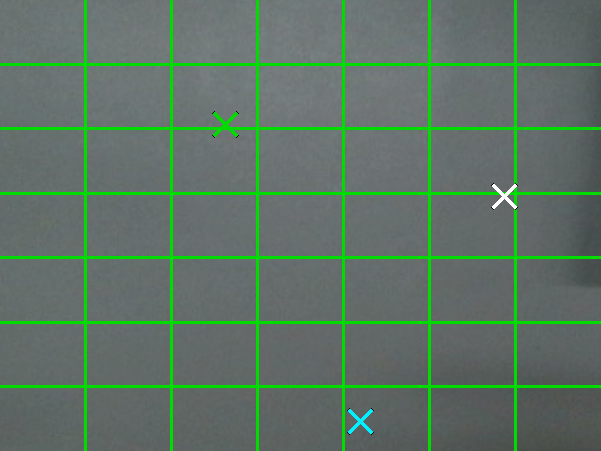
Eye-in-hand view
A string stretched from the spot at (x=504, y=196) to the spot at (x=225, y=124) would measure 26.5cm.
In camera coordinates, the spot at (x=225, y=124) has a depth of 62.3cm.
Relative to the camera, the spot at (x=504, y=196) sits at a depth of 57.7cm.
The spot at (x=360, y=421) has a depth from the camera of 61.5cm.
